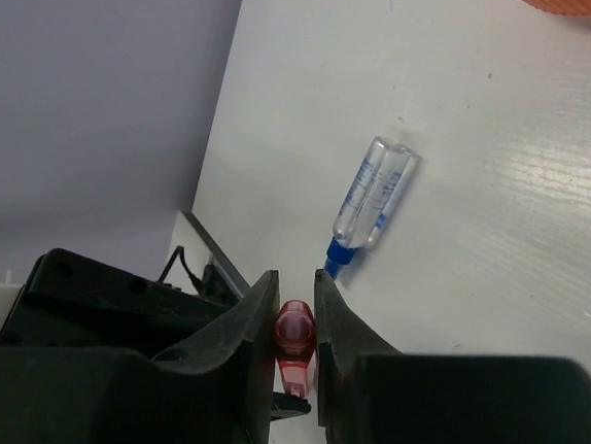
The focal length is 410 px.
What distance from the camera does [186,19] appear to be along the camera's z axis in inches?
25.87

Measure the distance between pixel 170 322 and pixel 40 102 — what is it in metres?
0.577

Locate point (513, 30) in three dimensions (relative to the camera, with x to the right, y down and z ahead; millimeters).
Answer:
(136, -120, 247)

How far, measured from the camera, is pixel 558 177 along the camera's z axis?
0.700 feet

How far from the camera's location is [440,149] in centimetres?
28.3

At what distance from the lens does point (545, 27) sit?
229mm

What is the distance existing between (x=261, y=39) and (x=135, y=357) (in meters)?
0.588

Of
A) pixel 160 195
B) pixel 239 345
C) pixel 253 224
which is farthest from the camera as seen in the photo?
pixel 160 195

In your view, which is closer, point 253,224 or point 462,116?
point 462,116

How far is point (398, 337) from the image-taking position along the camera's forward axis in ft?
0.967

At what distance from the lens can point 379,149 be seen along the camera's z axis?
0.994 ft

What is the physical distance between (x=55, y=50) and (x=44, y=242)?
298 millimetres

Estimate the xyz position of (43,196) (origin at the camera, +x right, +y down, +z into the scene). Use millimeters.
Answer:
(-396, -40, 649)

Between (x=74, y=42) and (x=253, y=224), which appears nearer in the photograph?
(x=253, y=224)

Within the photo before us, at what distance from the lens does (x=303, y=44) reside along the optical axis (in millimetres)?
464

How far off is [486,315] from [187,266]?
0.534m

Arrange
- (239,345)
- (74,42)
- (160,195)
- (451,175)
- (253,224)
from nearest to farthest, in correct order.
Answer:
(239,345) < (451,175) < (253,224) < (74,42) < (160,195)

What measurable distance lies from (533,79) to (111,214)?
66.2 cm

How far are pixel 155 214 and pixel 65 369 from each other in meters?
0.745

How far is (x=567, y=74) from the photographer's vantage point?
0.215m

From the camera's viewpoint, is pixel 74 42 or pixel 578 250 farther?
pixel 74 42

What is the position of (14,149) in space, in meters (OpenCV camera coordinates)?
(-0.415, -0.106, 0.612)

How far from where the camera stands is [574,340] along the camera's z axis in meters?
0.197
